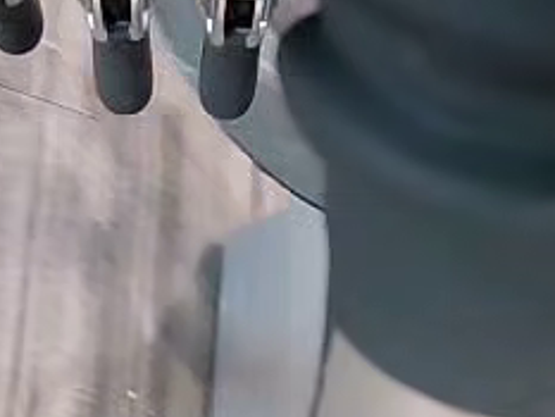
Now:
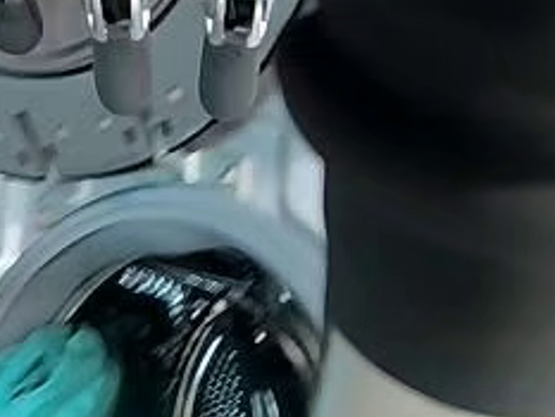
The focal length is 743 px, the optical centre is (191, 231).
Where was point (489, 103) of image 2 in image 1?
on the gripper
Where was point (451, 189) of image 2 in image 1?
on the gripper
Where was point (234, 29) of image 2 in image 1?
on the gripper
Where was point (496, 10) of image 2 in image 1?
on the gripper
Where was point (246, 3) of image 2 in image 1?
on the gripper
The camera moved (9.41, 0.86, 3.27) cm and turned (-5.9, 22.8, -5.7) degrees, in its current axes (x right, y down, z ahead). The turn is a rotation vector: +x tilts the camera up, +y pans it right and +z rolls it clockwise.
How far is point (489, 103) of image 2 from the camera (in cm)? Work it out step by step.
Same point in image 1: it moves with the camera, so can't triangulate
Estimated depth ≈ 6.2 cm
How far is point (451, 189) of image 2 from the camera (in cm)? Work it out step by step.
Same point in image 1: it moves with the camera, so can't triangulate
Estimated depth ≈ 6.8 cm
